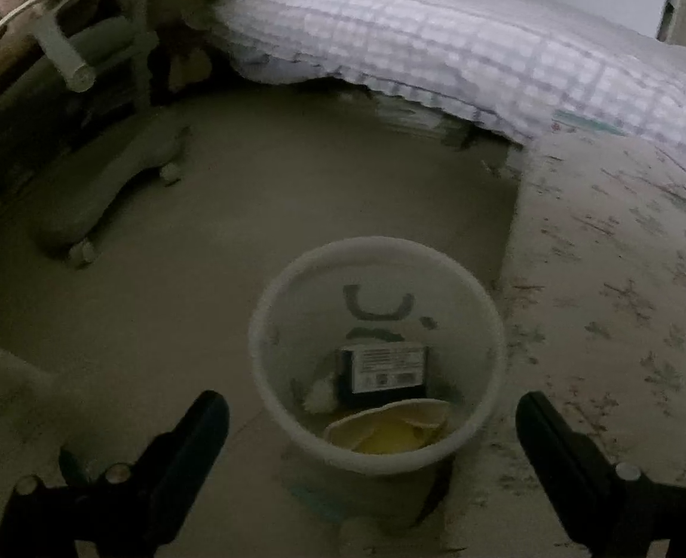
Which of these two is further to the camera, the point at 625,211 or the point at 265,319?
the point at 625,211

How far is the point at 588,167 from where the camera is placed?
35.5cm

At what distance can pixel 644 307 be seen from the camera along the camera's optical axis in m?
0.233

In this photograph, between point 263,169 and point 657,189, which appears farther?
point 263,169

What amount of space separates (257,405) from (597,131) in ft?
2.108

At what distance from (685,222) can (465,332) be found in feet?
1.091

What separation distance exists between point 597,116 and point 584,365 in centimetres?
41.6

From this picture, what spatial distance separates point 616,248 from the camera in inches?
10.90

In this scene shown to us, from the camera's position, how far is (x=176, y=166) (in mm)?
893

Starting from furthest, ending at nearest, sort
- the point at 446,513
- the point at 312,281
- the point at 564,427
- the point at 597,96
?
1. the point at 597,96
2. the point at 312,281
3. the point at 446,513
4. the point at 564,427

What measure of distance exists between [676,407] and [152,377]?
0.699 m

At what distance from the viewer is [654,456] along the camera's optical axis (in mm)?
158

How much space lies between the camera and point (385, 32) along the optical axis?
0.613 m

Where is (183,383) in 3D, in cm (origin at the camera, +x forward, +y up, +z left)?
(55.5, -16.9, 26.9)

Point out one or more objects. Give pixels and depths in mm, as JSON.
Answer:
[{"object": "pale patterned carpet", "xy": [613, 339], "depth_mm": 220}, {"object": "grey wheeled chair", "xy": [100, 159], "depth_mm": 835}, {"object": "round white plastic trash bin", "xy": [377, 351], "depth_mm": 330}]

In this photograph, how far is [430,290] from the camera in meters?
0.321

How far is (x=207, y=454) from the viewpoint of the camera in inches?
3.55

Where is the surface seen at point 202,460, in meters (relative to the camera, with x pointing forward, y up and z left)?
(0.087, -0.049, 0.039)
